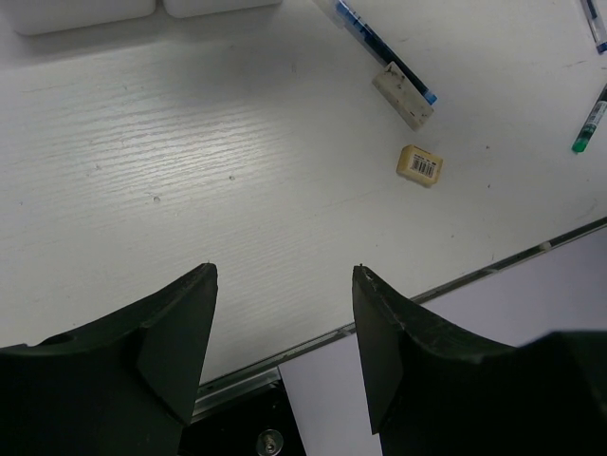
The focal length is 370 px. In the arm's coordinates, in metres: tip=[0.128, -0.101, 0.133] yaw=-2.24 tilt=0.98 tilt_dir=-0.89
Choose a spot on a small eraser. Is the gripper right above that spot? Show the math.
Small eraser: pixel (393, 85)
Spot straight below the gripper: (236, 264)
Gap right in the picture ≈ 0.120 m
Gap up in the picture ≈ 0.142 m
Picture right, in the arm's axes = (cos(yaw), sin(yaw)) = (cos(-2.24), sin(-2.24)) = (-0.620, -0.784)
Picture up, in the arm's axes = (-sin(yaw), cos(yaw)) = (0.784, -0.620)
Move = gap right × picture right + gap up × picture up = 0.120 × (-0.620, -0.784) + 0.142 × (0.784, -0.620) = (0.037, -0.182) m
New position = tip + move = (0.128, -0.101) + (0.037, -0.182) = (0.165, -0.283) m
Length of the move = √(0.037² + (-0.182)²) = 0.186 m
Lined up (within 0.02 m)? 0.186 ≥ 0.02, so no
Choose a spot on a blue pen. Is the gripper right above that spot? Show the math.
Blue pen: pixel (372, 38)
Spot straight below the gripper: (236, 264)
Gap right in the picture ≈ 0.104 m
Gap up in the picture ≈ 0.181 m
Picture right, in the arm's axes = (cos(yaw), sin(yaw)) = (cos(-2.24), sin(-2.24)) = (-0.620, -0.784)
Picture up, in the arm's axes = (-sin(yaw), cos(yaw)) = (0.784, -0.620)
Move = gap right × picture right + gap up × picture up = 0.104 × (-0.620, -0.784) + 0.181 × (0.784, -0.620) = (0.077, -0.194) m
New position = tip + move = (0.128, -0.101) + (0.077, -0.194) = (0.205, -0.295) m
Length of the move = √(0.077² + (-0.194)²) = 0.209 m
Lined up (within 0.02 m)? 0.209 ≥ 0.02, so no
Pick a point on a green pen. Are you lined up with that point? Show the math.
Green pen: pixel (599, 109)
Spot straight below the gripper: (236, 264)
Gap right in the picture ≈ 0.351 m
Gap up in the picture ≈ 0.150 m
Picture right, in the arm's axes = (cos(yaw), sin(yaw)) = (cos(-2.24), sin(-2.24)) = (-0.620, -0.784)
Picture up, in the arm's axes = (-sin(yaw), cos(yaw)) = (0.784, -0.620)
Move = gap right × picture right + gap up × picture up = 0.351 × (-0.620, -0.784) + 0.150 × (0.784, -0.620) = (-0.100, -0.368) m
New position = tip + move = (0.128, -0.101) + (-0.100, -0.368) = (0.028, -0.469) m
Length of the move = √((-0.100)² + (-0.368)²) = 0.381 m
Lined up (within 0.02 m)? 0.381 ≥ 0.02, so no
